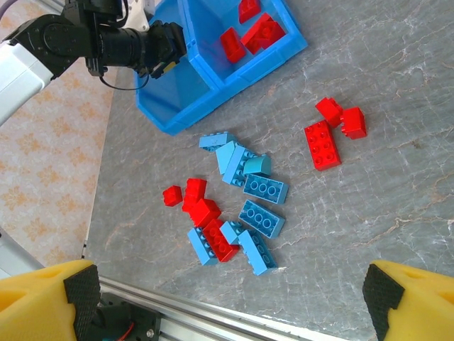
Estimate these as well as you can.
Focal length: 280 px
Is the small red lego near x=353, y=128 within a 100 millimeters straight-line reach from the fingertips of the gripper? No.
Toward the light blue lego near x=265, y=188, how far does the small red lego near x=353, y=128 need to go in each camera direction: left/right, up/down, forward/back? Left: 102 millimeters, down: 80 millimeters, forward: 67 millimeters.
